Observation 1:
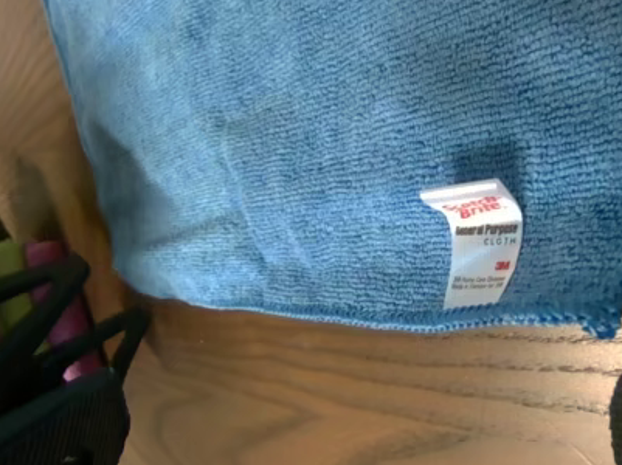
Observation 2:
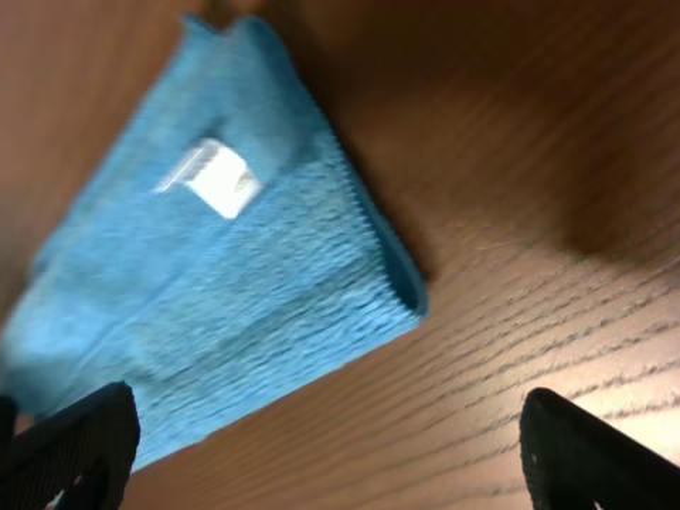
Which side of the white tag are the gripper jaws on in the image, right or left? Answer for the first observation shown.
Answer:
left
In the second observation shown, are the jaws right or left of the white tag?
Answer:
right
